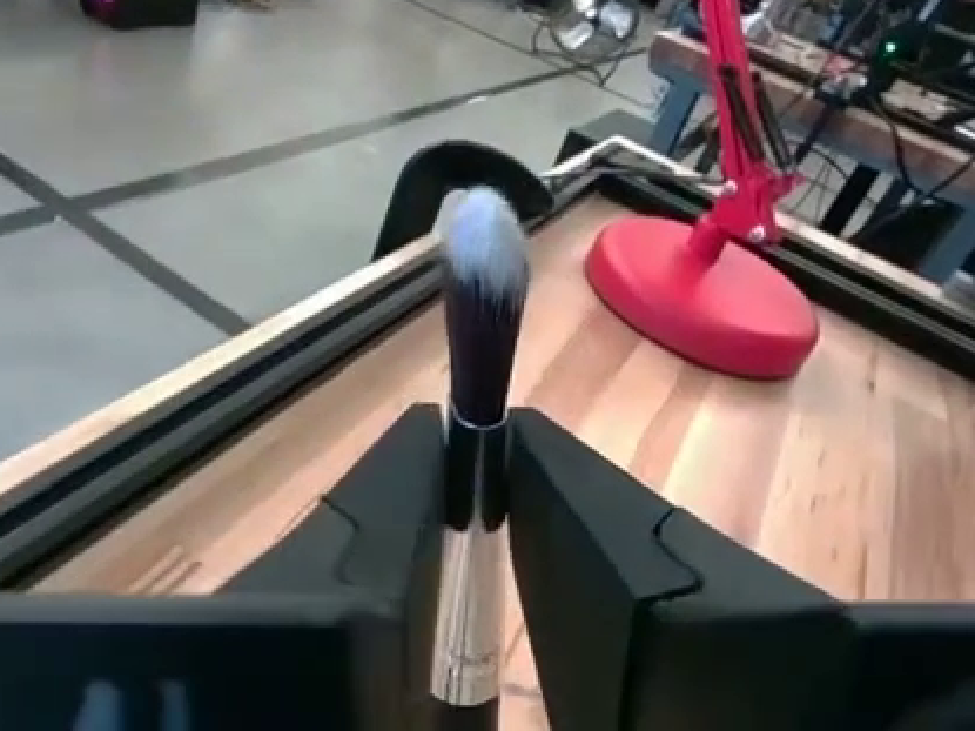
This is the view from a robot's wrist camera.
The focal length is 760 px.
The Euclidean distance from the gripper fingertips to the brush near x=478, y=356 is 2.1 cm.
